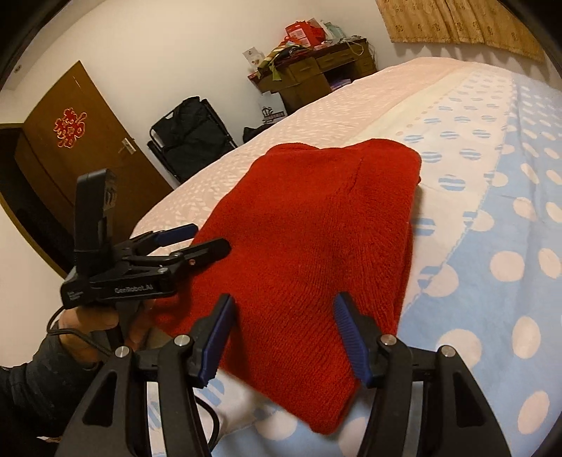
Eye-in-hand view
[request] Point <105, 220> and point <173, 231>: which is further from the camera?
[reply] point <173, 231>
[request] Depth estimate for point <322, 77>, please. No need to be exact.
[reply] 133 centimetres
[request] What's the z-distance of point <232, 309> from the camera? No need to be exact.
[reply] 12 centimetres
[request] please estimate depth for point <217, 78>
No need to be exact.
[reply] 142 centimetres
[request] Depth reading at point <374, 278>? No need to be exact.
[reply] 11 centimetres
